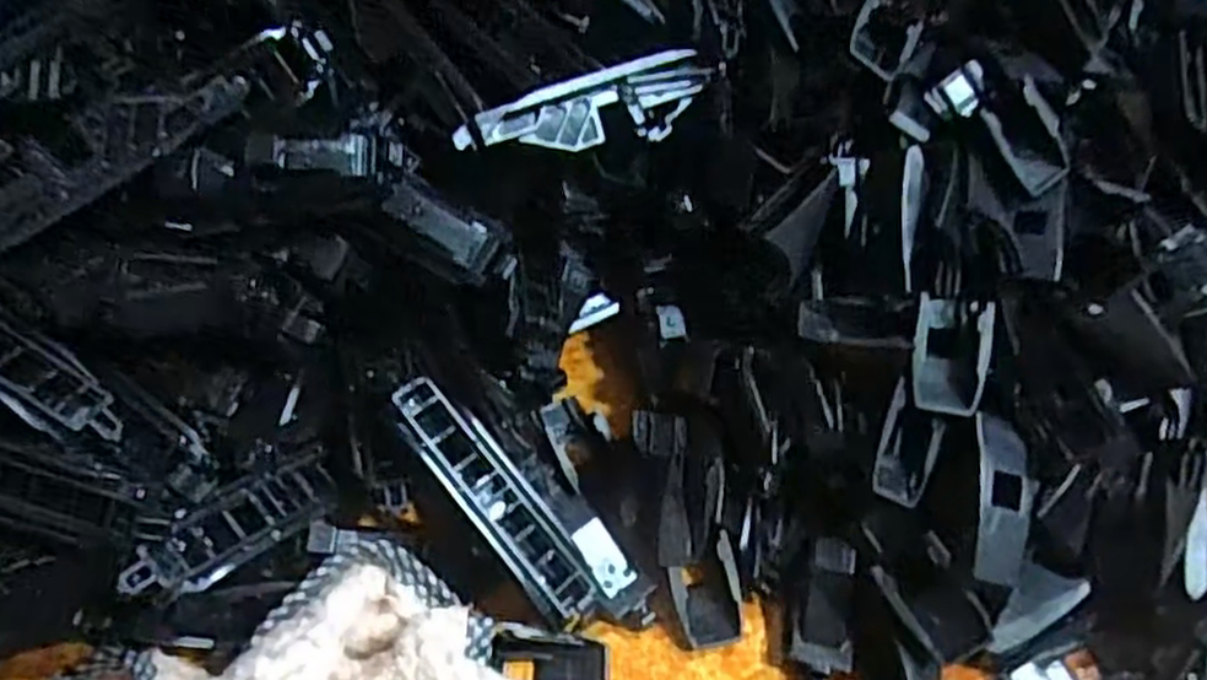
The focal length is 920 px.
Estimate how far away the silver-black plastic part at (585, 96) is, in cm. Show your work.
Opposite edges: (454, 147), (716, 71)
Physical size ≈ 7.3 cm
Size in the image = √((716 - 454)² + (147 - 71)²) = 273 px
Distance = focal length · physical size / size in the image = 920 · 7.3 / 273 = 24.6 cm
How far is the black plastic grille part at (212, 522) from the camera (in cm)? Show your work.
Opposite edges: (116, 579), (334, 486)
Physical size ≈ 6.1 cm
Size in the image = √((334 - 116)² + (579 - 486)²) = 237 px
Distance = focal length · physical size / size in the image = 920 · 6.1 / 237 = 23.7 cm
